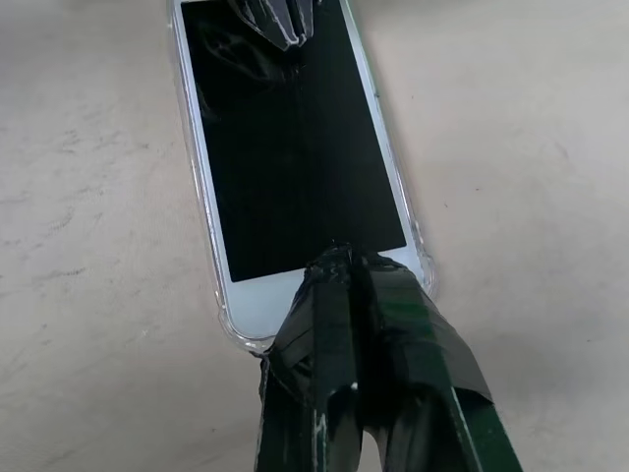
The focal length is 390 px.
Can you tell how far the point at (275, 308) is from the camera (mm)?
Roughly 103 mm

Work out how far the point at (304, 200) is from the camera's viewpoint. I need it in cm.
Roughly 11.1 cm

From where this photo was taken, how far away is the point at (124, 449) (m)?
Roughly 0.098 m

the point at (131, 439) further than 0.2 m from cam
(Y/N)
N

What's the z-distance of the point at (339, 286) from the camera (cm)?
Roughly 7.3 cm

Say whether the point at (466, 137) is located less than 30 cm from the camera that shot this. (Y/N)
Y

